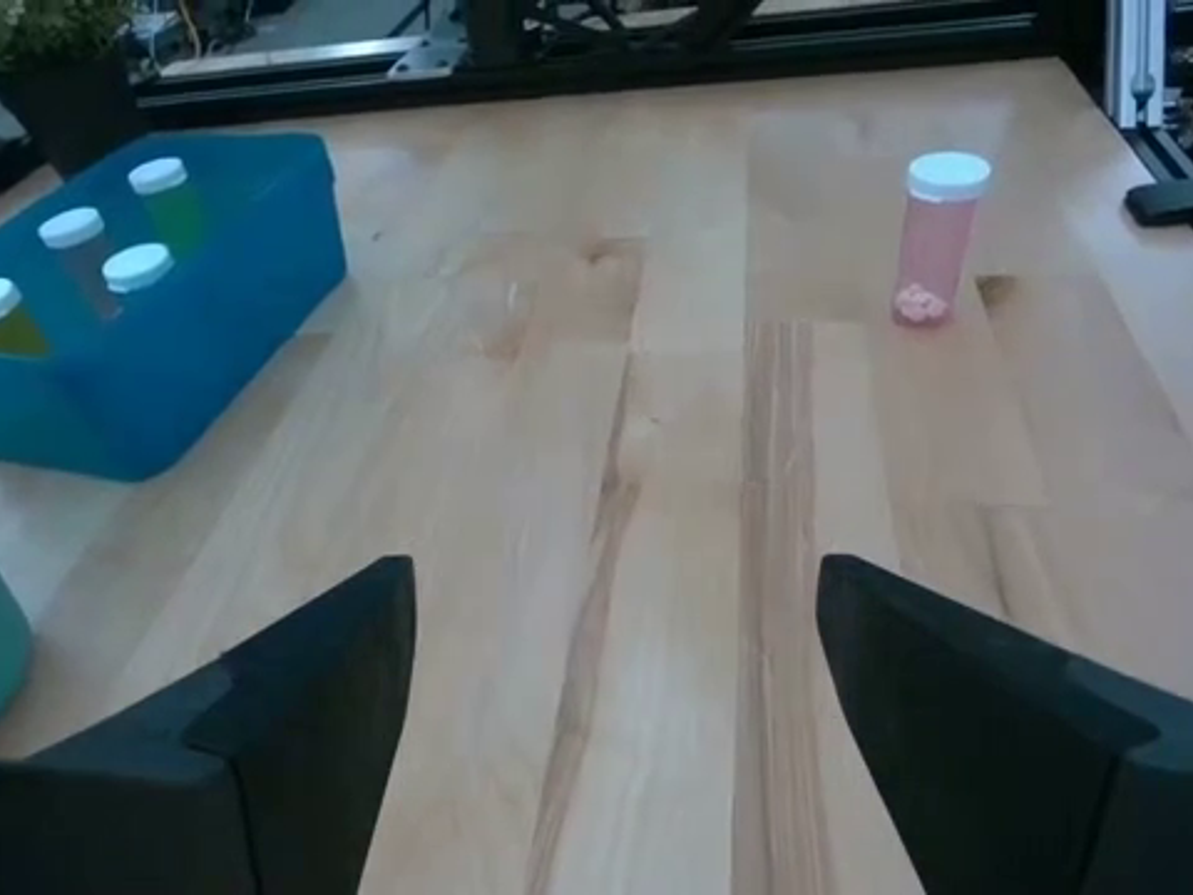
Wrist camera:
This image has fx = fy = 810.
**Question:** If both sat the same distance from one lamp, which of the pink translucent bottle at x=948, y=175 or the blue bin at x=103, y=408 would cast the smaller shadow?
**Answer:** The pink translucent bottle

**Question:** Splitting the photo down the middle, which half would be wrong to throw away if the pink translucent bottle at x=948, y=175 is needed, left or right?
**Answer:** Right

